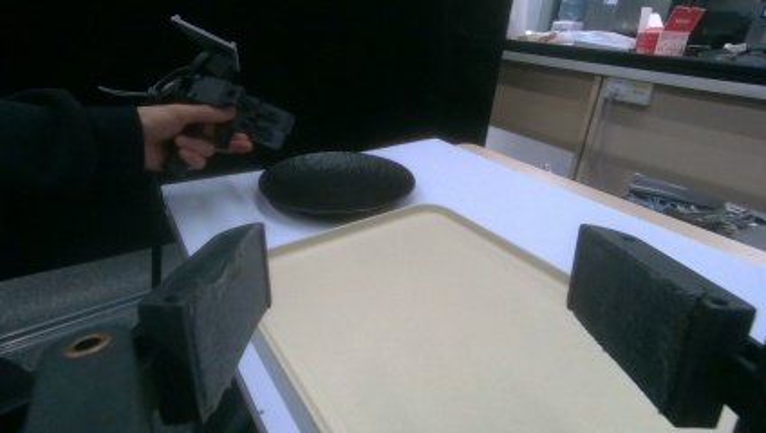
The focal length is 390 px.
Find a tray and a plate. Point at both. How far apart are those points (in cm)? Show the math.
Tray: pixel (427, 338), depth ≈ 31.1 cm
Plate: pixel (322, 184), depth ≈ 55.1 cm
Gap in the image plane ≈ 18.4 cm
Depth gap = 55.1 - 31.1 = 24.0 cm
Total distance = √(gap in the image plane² + depth gap²) = √(18.4² + 24.0²) = 30.2 cm
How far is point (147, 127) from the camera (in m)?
0.408
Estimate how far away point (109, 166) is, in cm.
39.5
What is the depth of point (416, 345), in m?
0.304
